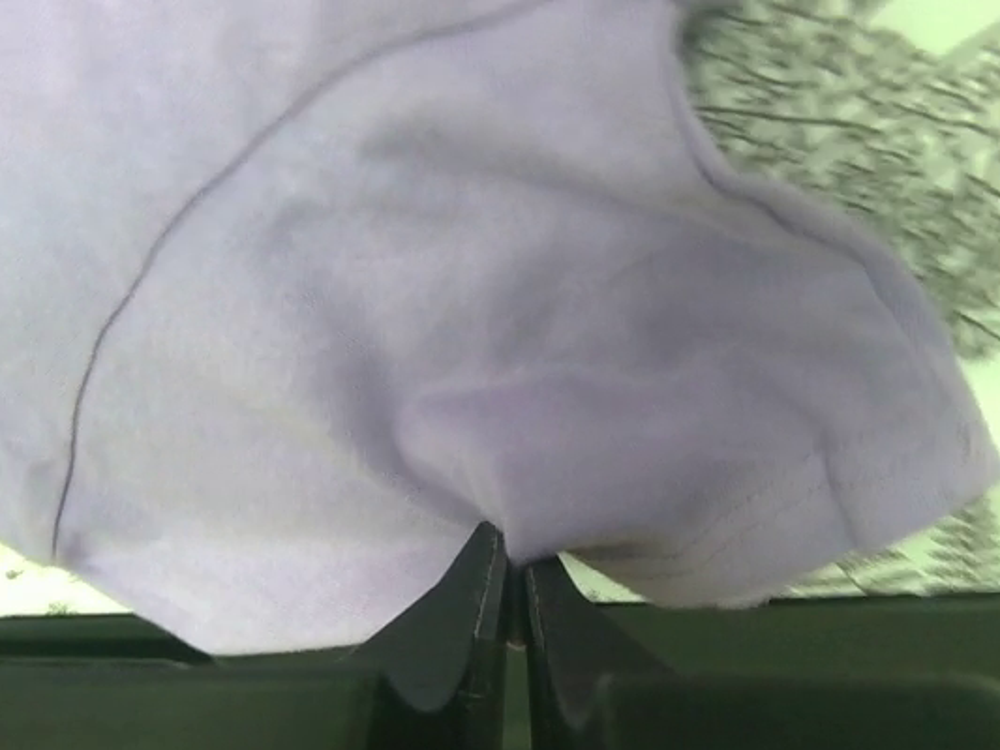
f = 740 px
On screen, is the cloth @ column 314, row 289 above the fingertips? Yes.
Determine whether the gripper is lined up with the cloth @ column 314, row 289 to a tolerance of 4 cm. No
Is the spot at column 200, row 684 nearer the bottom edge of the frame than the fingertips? Yes.
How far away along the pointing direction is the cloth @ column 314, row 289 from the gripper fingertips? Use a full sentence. The fingertips would draw even with the cloth @ column 314, row 289 after a forward move of 3 cm.
